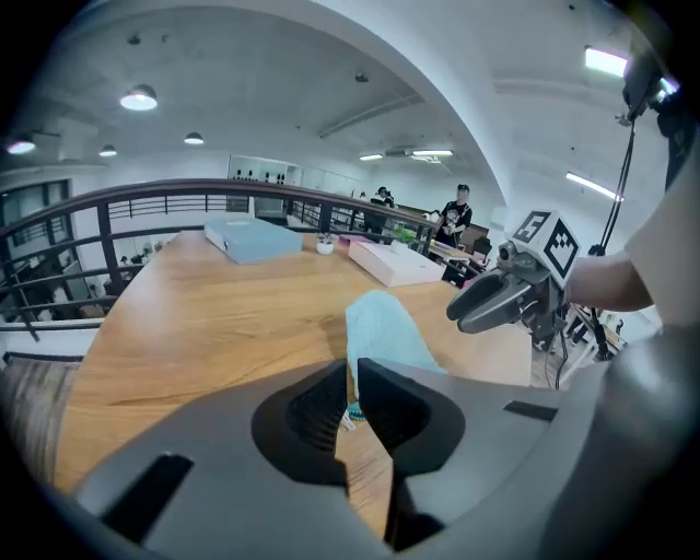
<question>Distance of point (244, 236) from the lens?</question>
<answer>~0.425 meters</answer>
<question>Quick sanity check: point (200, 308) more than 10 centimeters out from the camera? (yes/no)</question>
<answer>yes</answer>
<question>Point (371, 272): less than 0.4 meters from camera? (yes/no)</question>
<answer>no</answer>
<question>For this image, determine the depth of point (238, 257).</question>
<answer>~0.388 meters</answer>
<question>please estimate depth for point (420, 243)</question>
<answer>~1.737 meters</answer>
